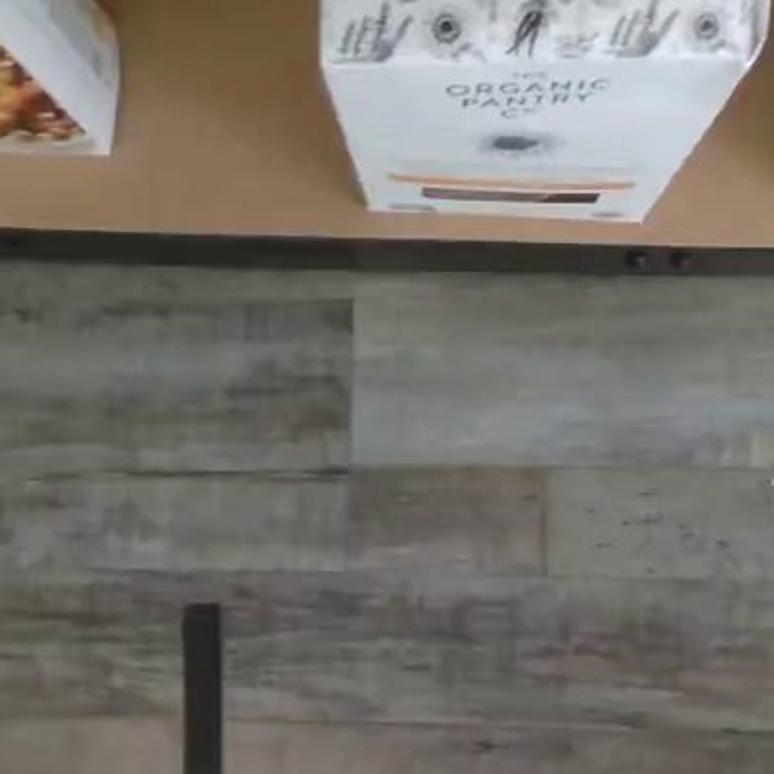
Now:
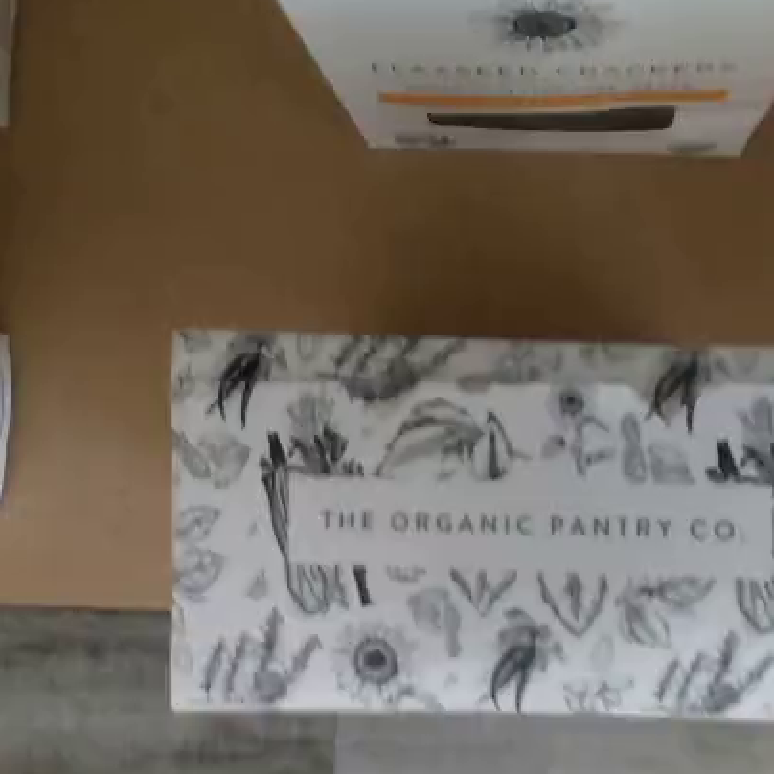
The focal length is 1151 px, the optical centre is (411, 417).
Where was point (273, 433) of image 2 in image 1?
out of view
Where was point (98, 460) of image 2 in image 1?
[183, 119]
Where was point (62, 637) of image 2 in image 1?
[135, 302]
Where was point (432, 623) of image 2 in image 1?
[480, 2]
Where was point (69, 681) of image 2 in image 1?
[141, 336]
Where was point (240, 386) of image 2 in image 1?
out of view
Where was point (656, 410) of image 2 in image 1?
out of view
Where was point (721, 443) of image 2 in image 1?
out of view
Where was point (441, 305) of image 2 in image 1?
hidden
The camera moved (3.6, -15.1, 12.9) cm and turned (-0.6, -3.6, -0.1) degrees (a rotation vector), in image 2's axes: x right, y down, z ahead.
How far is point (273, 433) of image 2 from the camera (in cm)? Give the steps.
In image 1: out of view, so can't triangulate
Depth by eye ~ 19.0 cm
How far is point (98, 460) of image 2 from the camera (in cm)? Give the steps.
In image 1: (183, 119)
Lens distortion: small
Without the rotation = (183, 119) rotated by (0.6, 3.6, 0.1) degrees = (257, 109)
Disparity in y = 109 - 460 = -351 px
Pixels from centre = 109 - 417 = -308 px
Depth = (focal length * move down - pixels from centre * move ahead) / disparity = (1151 * (-15.1) - (-308) * 12.9) / (-351) = (-17380.1 - (-3973.2)) / (-351) = -13406.9 / (-351) = 38.2 cm
